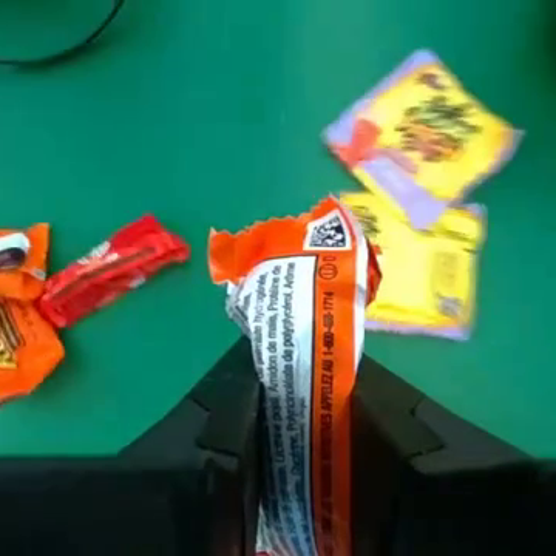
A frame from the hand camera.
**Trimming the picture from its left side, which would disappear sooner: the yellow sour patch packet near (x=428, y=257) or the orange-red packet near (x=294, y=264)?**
the orange-red packet

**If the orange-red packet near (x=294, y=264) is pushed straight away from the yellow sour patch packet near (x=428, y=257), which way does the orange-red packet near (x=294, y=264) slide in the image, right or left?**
left

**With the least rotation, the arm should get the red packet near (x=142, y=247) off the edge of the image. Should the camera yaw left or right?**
right

